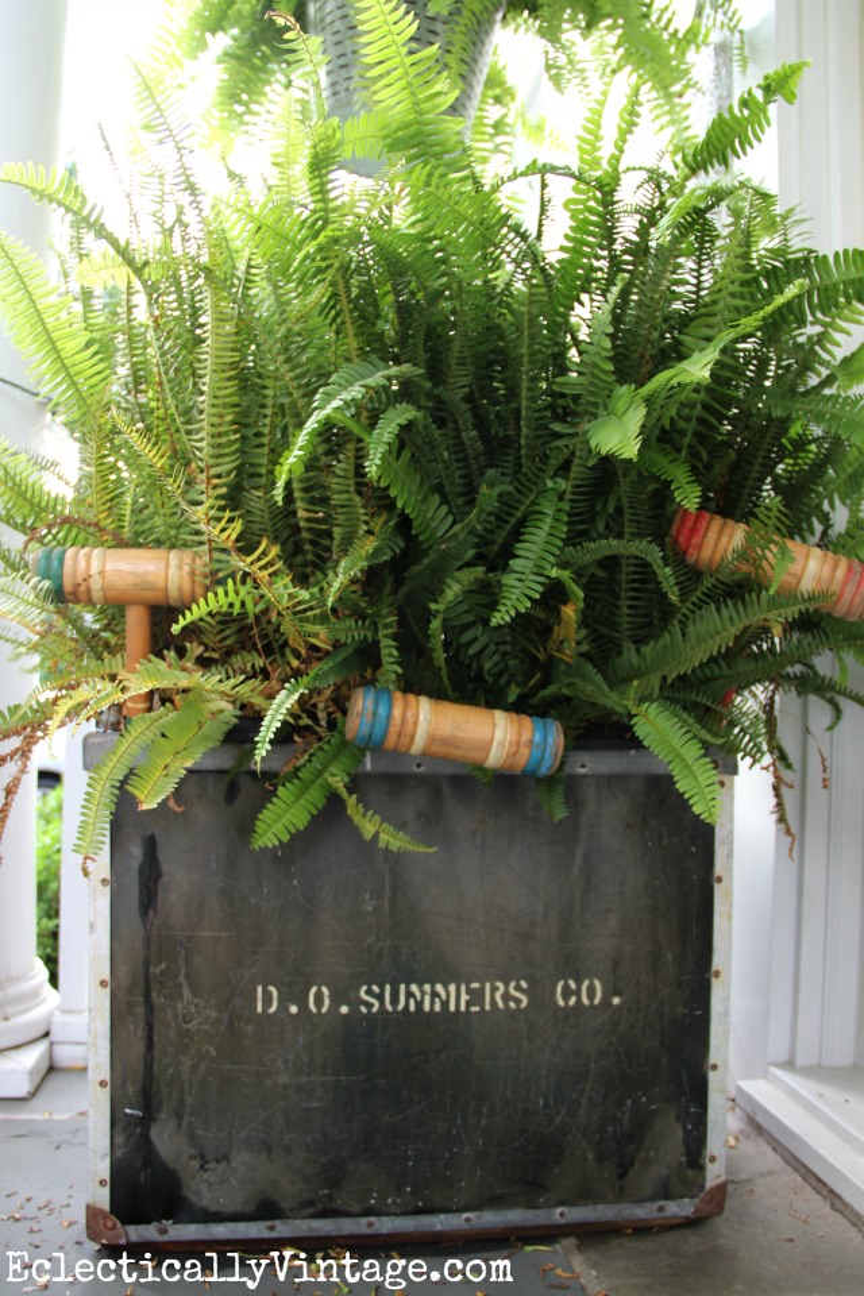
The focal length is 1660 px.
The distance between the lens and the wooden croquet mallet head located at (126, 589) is 5.3 ft.
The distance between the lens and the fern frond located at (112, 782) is 5.0 ft.
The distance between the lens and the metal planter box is 5.5 ft.
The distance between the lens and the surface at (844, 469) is 5.6 ft.
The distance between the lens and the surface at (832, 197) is 6.6 ft.
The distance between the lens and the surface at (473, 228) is 5.3 ft.
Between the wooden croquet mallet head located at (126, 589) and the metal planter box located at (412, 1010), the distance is 1.7 ft.
